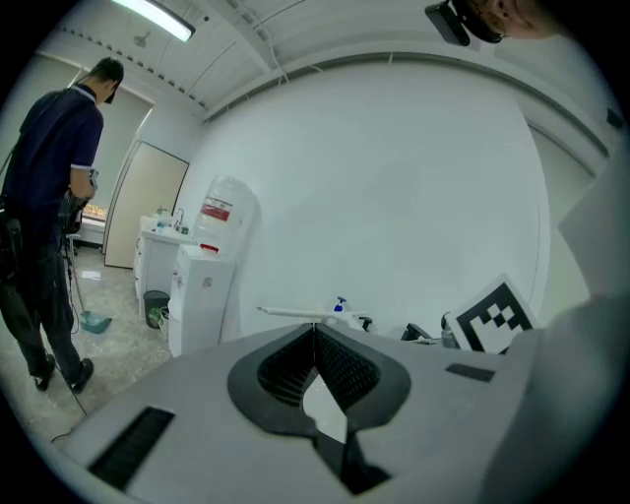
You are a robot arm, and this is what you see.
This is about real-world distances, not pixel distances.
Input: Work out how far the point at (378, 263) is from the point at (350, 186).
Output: 376 millimeters
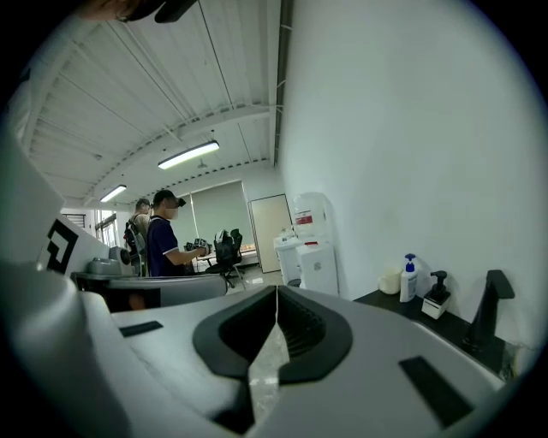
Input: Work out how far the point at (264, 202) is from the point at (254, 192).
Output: 552 millimeters
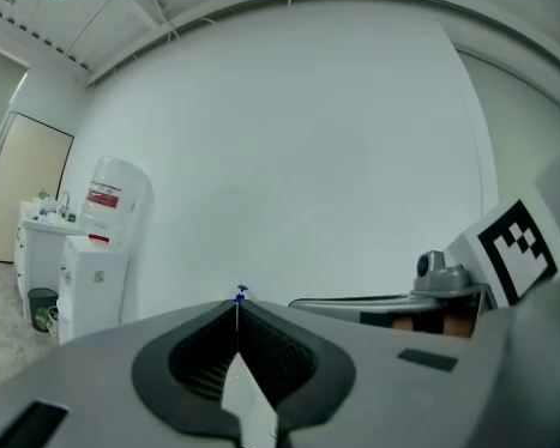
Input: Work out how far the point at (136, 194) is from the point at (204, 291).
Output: 661 millimeters
